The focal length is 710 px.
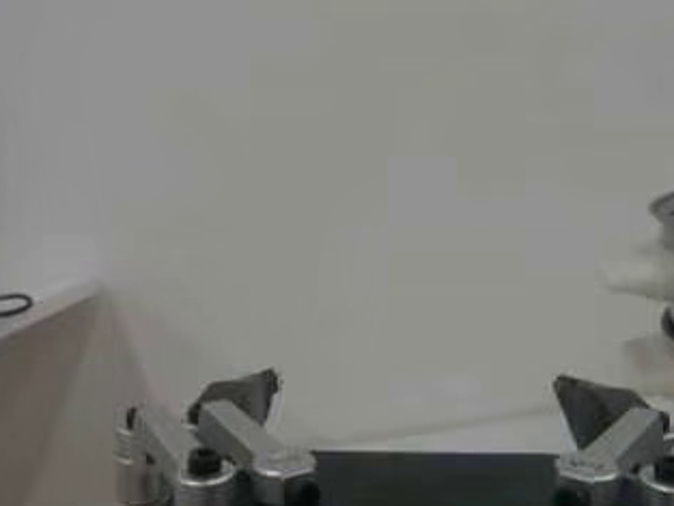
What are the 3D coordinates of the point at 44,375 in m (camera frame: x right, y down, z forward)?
(-0.296, 0.124, 0.752)

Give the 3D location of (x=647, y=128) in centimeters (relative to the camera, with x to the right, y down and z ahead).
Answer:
(29.3, -11.7, 64.0)

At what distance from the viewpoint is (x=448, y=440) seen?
2.208 ft

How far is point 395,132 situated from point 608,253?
0.767 feet

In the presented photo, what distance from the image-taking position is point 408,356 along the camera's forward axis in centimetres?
69.7

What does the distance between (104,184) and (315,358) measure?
0.272 m

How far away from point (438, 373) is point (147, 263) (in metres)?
0.308

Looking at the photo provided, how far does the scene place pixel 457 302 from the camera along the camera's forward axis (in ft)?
2.244

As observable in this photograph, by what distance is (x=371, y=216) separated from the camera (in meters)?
0.686

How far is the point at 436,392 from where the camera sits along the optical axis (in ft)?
2.287

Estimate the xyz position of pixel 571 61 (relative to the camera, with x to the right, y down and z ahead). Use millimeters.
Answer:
(222, -180, 642)

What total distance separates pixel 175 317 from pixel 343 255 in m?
0.181

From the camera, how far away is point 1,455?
769 mm

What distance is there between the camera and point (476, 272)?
678mm

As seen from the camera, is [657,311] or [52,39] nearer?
[657,311]

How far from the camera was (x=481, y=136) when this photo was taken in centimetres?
66.3

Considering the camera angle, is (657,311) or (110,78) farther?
(110,78)

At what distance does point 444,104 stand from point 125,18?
12.76 inches

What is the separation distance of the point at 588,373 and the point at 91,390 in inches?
19.56

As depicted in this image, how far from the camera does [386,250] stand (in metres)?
0.688
